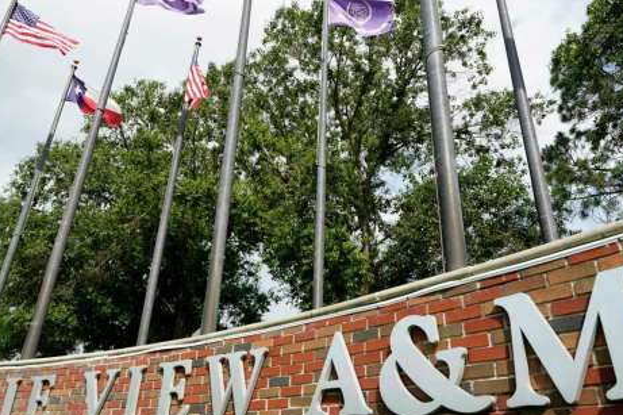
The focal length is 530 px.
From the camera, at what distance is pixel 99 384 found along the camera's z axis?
6.53 meters

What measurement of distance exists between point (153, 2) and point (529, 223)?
1363 centimetres

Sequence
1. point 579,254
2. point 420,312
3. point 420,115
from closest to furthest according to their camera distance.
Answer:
point 579,254 → point 420,312 → point 420,115

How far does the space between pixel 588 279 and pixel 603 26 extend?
15697 mm

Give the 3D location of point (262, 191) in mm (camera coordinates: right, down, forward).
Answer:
(-1890, -612, 20203)

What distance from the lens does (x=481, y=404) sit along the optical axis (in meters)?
3.33

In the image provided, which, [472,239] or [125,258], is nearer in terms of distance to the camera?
[472,239]

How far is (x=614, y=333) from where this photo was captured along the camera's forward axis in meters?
2.92

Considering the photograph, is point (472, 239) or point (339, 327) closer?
point (339, 327)

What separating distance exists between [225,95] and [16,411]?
712 inches

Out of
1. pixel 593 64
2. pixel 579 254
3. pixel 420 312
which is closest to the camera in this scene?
pixel 579 254

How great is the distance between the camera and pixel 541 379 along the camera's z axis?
3162 mm

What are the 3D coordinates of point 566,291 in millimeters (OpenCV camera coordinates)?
(1519, 502, 3223)

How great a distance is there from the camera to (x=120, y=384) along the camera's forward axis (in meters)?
6.35

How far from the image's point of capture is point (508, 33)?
9140 millimetres

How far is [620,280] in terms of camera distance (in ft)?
9.82

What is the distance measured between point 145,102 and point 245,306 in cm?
1108

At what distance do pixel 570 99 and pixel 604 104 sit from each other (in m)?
1.11

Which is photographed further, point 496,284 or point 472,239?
point 472,239

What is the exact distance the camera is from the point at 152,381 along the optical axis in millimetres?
6059

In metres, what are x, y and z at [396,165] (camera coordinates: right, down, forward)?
(3.39, -1.68, 21.53)

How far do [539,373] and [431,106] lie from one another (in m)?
3.22

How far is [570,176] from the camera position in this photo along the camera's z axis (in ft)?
57.2
